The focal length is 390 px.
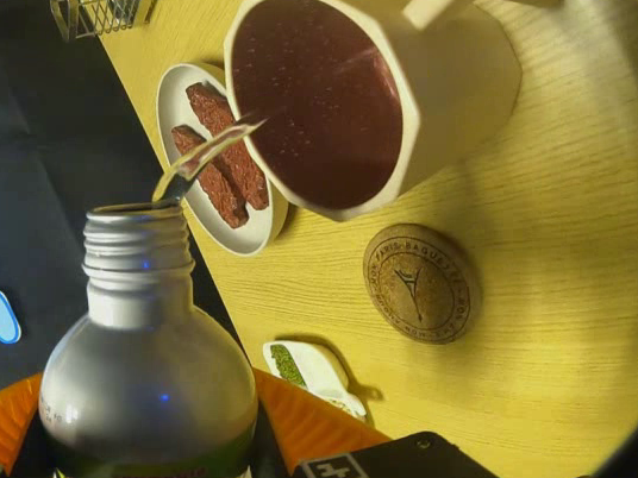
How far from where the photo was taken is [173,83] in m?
0.378

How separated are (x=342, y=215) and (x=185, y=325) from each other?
65 mm

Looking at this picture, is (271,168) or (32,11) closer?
(271,168)

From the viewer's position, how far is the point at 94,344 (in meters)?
0.083

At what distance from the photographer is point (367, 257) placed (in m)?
0.291

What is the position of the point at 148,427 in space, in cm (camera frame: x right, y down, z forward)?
(-3.6, 5.4, 7.9)

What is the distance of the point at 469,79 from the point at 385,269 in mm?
185

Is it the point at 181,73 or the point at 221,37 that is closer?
the point at 221,37

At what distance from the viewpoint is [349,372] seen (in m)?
0.371

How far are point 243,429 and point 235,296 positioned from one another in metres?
0.412

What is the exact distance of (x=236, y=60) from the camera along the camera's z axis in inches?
5.34

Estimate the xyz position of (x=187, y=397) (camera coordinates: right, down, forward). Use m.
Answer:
(-0.029, 0.046, 0.086)

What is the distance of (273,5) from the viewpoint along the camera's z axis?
11.0 cm

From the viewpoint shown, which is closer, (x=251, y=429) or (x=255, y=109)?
(x=251, y=429)

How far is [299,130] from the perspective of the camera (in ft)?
0.525

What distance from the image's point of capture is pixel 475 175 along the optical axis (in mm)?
206

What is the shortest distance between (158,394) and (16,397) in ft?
0.184
